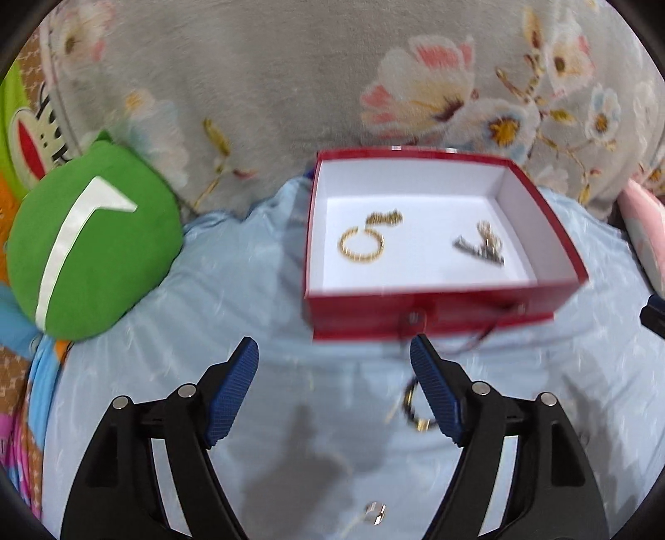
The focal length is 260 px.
Input: Any idea how far the red box at x=432, y=320 is from the spot at pixel x=314, y=256?
Output: 137 millimeters
Input: Any idea how far the spot at pixel x=460, y=283 is from the spot at pixel x=237, y=225?
Output: 335 millimeters
Input: Any idea how far the spot at pixel x=128, y=170 is from the spot at pixel x=528, y=290?
Output: 561 millimeters
Input: Any idea how far the spot at pixel x=514, y=440 is from the spot at pixel x=123, y=203?
Output: 581 millimeters
Input: Could you check if the red box at x=432, y=320 is closer to the camera than 440 millimeters? Yes or no?
Output: yes
Input: camera to the spot at pixel x=123, y=203 distance pls
Output: 283 millimeters
Input: Next: the spot at pixel x=237, y=225 or the spot at pixel x=514, y=440, which is closer to the camera?
Output: the spot at pixel x=514, y=440
